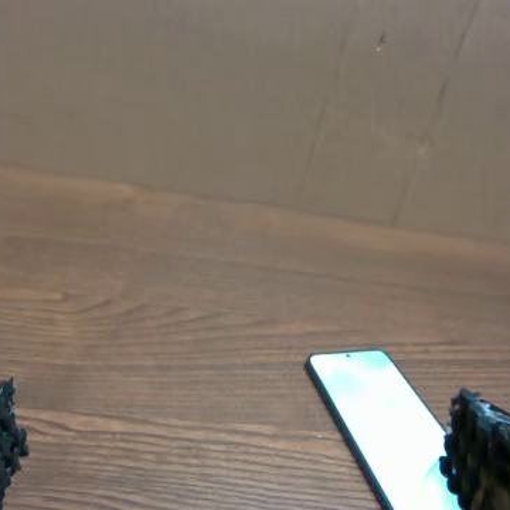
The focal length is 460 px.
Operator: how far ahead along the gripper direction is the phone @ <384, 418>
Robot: 16.9 centimetres.
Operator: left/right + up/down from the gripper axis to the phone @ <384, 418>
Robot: Move 10.5 centimetres right and 17.3 centimetres down.
